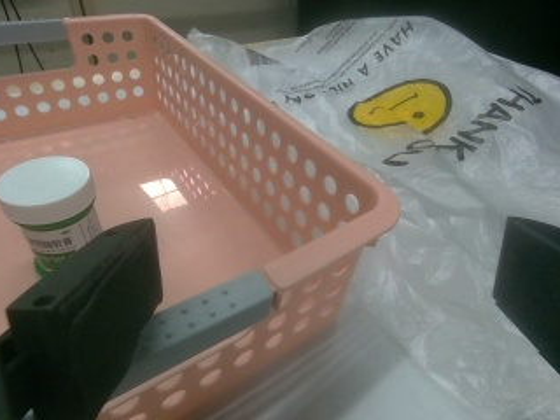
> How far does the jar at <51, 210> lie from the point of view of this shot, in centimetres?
17.3
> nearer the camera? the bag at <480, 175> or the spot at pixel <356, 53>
bag at <480, 175>
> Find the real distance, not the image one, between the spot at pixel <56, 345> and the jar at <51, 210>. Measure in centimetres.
13.8
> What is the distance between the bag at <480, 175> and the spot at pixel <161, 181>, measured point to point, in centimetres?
25.5
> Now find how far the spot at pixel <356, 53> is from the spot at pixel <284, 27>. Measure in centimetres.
154.6
